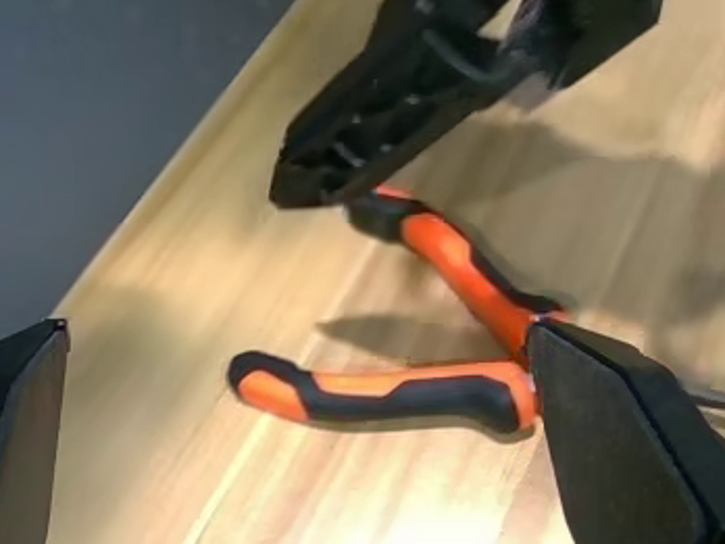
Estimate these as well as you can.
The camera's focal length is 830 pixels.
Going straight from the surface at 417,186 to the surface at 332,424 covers 4 in.
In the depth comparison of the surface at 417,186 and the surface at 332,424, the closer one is the surface at 332,424.
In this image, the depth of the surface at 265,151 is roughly 14 in.
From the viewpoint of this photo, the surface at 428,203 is 13 in away.
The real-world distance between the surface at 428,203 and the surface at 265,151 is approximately 3 in.
